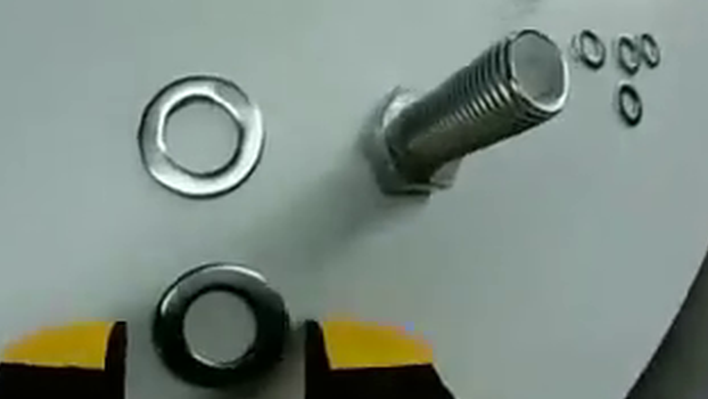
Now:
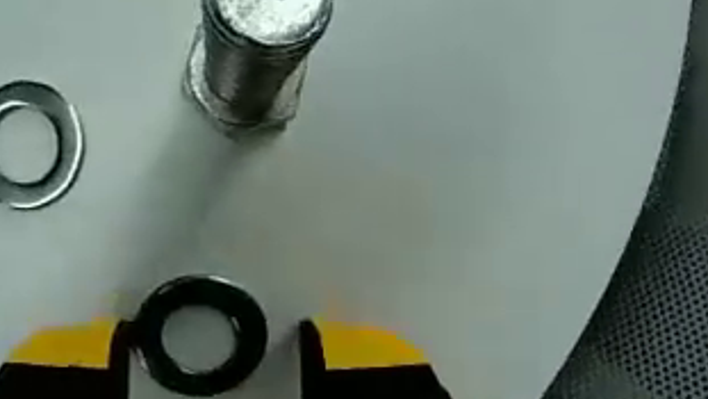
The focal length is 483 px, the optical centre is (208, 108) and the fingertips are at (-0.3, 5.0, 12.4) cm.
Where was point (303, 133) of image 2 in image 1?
[439, 205]
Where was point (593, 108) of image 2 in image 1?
[639, 254]
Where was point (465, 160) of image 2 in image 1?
[545, 266]
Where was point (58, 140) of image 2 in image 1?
[237, 143]
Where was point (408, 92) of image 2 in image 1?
[522, 197]
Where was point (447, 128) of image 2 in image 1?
[540, 236]
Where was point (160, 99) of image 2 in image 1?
[337, 140]
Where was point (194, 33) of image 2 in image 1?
[388, 97]
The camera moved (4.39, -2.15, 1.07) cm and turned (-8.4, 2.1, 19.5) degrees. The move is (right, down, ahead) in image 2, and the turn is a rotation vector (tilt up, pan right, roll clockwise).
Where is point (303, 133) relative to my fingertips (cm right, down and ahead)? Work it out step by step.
Match in image 1: (439, 205)
Lens distortion: too large to triangulate
Depth ≈ 13.0 cm
Right of the camera = (x − centre x) × depth / focal length = (303 − 208) × 13.0 / 483 = 2.6 cm
Down from the camera = (y − centre y) × depth / focal length = (133 − 108) × 13.0 / 483 = 0.7 cm
From the fingertips = (right, down, depth) − fingertips = (2.6, 0.7, 13.0) − (-0.3, 5.0, 12.4) = (2.9, -4.3, 0.6) cm
Between the fingers? no
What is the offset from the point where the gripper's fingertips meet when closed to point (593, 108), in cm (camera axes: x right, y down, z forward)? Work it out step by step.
Match in image 1: (639, 254)
Lens distortion: noticeable, but triangulation still works here
With the camera's turn undone = (639, 254) rotated by (8.4, -2.1, -19.5) degrees = (615, 37)
Disparity in y = 37 − 108 = -71 px
Pixels from centre = 37 − 108 = -71 px
Depth = (focal length × move down − pixels from centre × move ahead) / disparity = (483 × (-2.15) − (-71) × 1.07) / (-71) = (-1038.45 − (-75.97)) / (-71) = -962.48 / (-71) = 13.6 cm
Right of the camera ≈ 14.1 cm
Down from the camera ≈ 0.0 cm
From the fingertips = (right, down, depth) − fingertips = (14.1, 0.0, 13.6) − (-0.3, 5.0, 12.4) = (14.4, -5.0, 1.2) cm
Between the fingers? no
